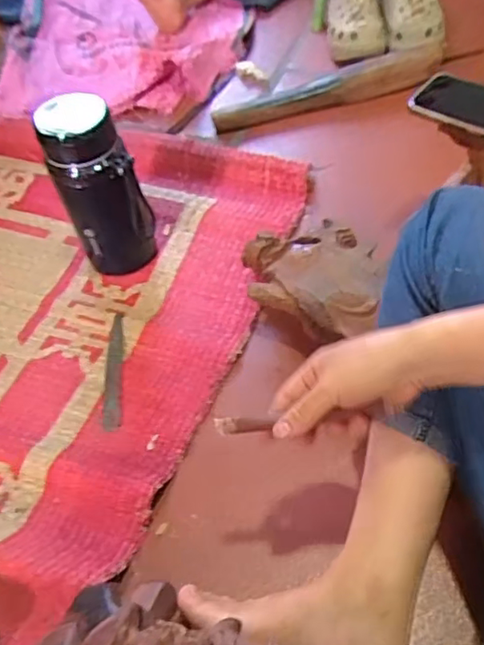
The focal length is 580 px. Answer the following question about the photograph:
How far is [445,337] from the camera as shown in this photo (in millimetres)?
392

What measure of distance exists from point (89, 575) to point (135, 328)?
0.33m

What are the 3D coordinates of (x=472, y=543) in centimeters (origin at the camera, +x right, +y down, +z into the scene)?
(21.7, 20.7, 51.4)

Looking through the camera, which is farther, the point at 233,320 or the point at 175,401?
the point at 233,320

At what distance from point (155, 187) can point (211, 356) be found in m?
0.34

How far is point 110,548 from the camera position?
0.58 meters

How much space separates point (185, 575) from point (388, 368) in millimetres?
305

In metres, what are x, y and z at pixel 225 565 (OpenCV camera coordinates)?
(-0.016, 0.241, 0.554)

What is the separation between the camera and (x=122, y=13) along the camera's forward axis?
1244mm

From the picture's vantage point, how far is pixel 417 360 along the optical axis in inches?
15.62

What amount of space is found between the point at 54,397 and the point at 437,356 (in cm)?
48.7

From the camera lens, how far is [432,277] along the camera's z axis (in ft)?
1.55

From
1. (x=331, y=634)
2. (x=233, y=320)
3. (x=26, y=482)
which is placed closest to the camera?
(x=331, y=634)

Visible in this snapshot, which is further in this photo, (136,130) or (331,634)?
(136,130)

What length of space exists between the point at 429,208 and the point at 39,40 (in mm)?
1012

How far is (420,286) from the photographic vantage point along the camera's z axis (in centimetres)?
48.1

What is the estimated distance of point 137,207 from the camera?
76.2 cm

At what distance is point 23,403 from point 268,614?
405 mm

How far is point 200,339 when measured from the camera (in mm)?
739

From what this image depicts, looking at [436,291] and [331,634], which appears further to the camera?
[436,291]

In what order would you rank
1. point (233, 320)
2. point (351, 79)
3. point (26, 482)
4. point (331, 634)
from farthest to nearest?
point (351, 79)
point (233, 320)
point (26, 482)
point (331, 634)

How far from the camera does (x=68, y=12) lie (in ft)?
4.33

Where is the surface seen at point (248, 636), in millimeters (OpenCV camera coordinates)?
(5, 255, 445)
